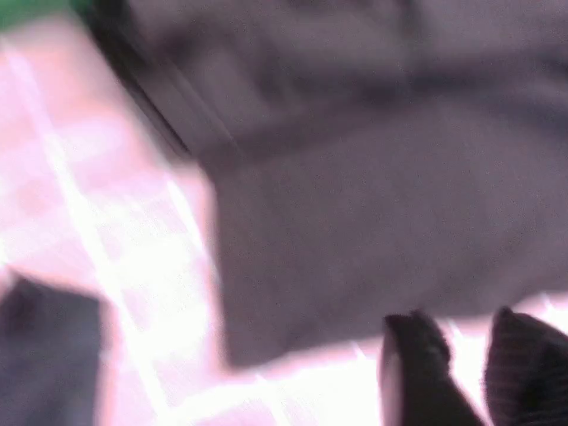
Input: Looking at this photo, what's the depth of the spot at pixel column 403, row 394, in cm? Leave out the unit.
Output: 8.7
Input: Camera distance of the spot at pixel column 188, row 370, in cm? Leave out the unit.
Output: 23.9
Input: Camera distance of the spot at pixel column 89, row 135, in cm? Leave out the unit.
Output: 25.4
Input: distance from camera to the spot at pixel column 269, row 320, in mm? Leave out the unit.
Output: 247
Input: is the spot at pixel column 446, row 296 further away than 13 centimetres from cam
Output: yes
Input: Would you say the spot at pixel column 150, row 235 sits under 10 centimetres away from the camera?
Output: no
